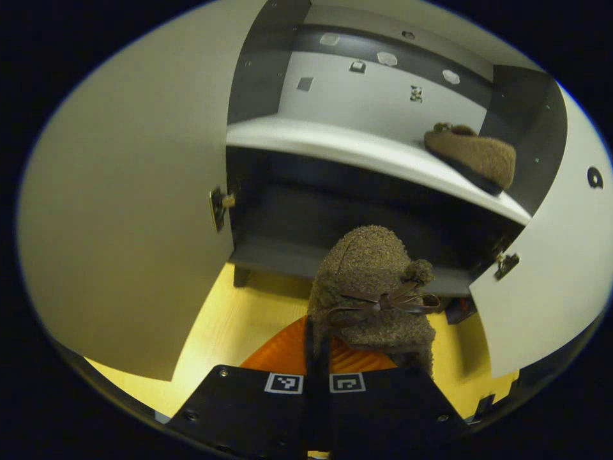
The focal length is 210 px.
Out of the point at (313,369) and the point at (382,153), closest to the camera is the point at (313,369).
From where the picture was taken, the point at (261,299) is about 42 centimeters away.
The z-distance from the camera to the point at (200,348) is 31 centimeters.
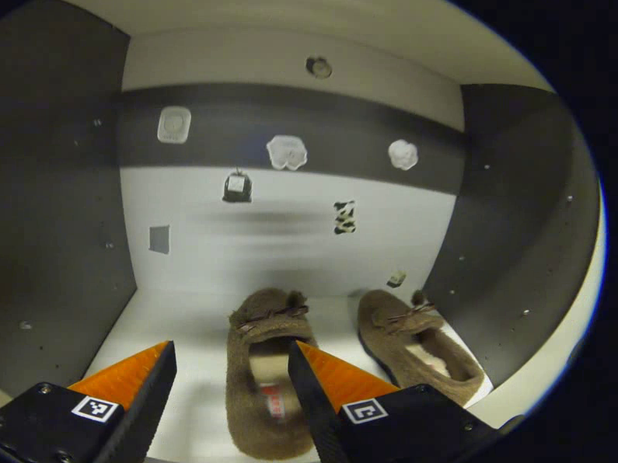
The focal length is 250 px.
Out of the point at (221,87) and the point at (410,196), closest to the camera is the point at (221,87).
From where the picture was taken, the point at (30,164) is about 8 centimeters away.
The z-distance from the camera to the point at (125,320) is 22 centimeters.
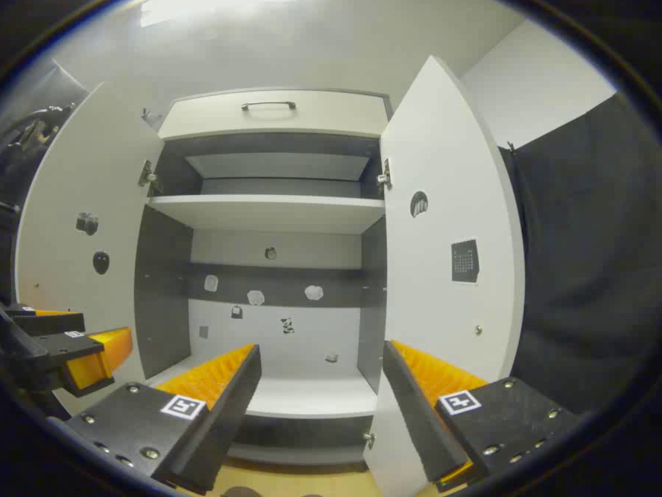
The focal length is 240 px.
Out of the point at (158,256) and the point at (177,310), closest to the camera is the point at (158,256).
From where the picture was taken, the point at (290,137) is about 41 centimeters away.
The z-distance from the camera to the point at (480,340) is 15 centimeters.
